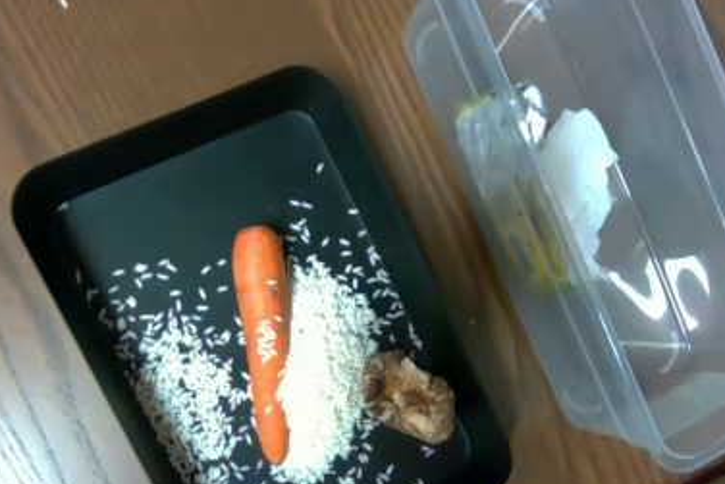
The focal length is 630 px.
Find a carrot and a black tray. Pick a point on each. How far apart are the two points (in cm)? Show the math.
Carrot: pixel (259, 263), depth ~ 35.3 cm
Black tray: pixel (147, 199), depth ~ 36.3 cm
Offset across the image ~ 7.7 cm
Depth offset = 36.3 - 35.3 = 1.0 cm
Total distance = sqrt(offset across the image**2 + depth offset**2) = sqrt(7.7**2 + 1.0**2) = 7.8 cm
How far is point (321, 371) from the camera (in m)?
0.373
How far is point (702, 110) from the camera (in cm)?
36.5
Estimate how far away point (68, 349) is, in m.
0.352
